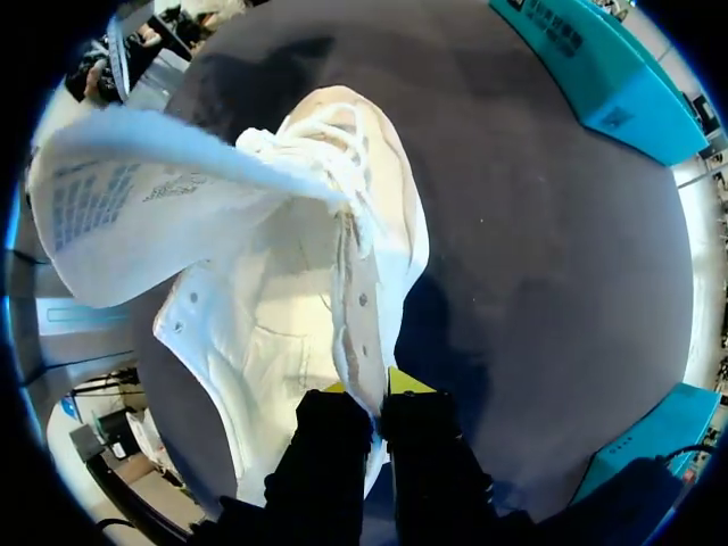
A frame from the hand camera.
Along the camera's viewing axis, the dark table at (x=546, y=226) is 16.5 cm out.
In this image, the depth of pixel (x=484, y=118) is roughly 17.3 cm.
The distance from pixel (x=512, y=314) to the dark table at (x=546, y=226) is 8.2 cm.
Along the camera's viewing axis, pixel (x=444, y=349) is 17.0 cm out.
